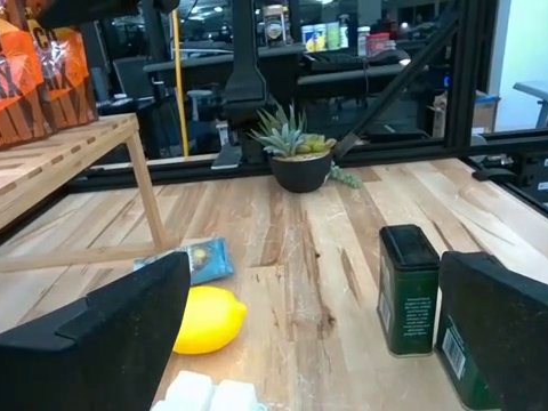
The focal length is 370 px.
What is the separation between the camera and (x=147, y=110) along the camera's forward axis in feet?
7.295

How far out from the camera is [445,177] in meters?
0.626

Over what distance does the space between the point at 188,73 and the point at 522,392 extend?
115.0cm

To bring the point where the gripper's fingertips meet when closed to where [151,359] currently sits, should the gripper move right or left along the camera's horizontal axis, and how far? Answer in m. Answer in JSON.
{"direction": "left", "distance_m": 0.037}

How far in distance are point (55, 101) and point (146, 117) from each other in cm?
202.2

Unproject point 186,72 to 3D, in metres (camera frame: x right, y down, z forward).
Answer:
(-0.259, -0.393, 1.097)

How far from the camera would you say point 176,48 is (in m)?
1.050

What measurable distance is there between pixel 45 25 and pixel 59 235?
351mm

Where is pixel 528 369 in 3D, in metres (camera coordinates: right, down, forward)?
(0.051, 0.033, 0.073)

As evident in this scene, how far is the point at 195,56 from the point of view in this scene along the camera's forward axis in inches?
43.55

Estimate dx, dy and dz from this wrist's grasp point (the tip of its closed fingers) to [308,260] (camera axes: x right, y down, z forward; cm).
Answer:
(3.0, 4.4, 32.1)

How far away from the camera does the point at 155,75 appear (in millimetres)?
1135

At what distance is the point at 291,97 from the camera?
110.6cm

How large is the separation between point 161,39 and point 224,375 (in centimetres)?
112.0

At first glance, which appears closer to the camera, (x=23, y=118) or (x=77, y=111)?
(x=23, y=118)

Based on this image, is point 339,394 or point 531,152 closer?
point 339,394

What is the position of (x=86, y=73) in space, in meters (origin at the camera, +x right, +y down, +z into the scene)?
(-0.189, -0.133, 0.372)

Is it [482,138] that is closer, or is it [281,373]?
[281,373]

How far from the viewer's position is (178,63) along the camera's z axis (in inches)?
41.58

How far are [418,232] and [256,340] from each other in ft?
0.548

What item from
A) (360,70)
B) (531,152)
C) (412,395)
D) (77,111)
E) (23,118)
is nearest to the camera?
(412,395)

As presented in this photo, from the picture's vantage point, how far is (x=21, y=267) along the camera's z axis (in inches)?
19.08

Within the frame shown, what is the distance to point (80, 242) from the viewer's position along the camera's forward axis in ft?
1.762

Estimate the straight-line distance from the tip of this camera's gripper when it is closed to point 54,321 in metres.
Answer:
0.066

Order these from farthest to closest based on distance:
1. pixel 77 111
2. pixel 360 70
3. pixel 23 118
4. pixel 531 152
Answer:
pixel 360 70, pixel 531 152, pixel 77 111, pixel 23 118

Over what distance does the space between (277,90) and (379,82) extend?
0.294m

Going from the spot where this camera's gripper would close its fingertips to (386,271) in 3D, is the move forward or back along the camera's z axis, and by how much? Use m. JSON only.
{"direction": "forward", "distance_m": 0.178}
